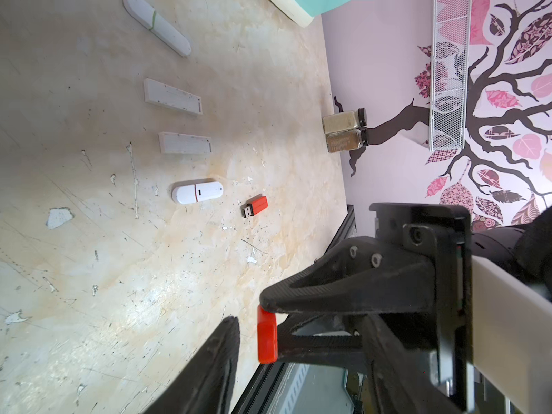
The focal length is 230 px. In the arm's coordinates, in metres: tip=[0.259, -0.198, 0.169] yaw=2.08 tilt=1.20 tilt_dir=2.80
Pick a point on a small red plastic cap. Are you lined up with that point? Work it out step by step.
Small red plastic cap: pixel (267, 339)
Going straight down, the gripper lands at: (271, 324)
Offset right in the picture ≈ -0.003 m
Offset up in the picture ≈ -0.005 m
Picture right, in the arm's axes = (cos(yaw), sin(yaw)) = (cos(2.08), sin(2.08)) = (-0.487, 0.873)
Picture up, in the arm's axes = (-sin(yaw), cos(yaw)) = (-0.873, -0.487)
Move = offset right × picture right + offset up × picture up = -0.003 × (-0.487, 0.873) + (-0.005) × (-0.873, -0.487) = (0.006, 0.000) m
Target = tip + move = (0.259, -0.198) + (0.006, 0.000) = (0.265, -0.198) m
Distance to move = √(0.006² + 0.000²) = 0.006 m
Lined up (within 0.02 m)? 0.006 < 0.02, so yes
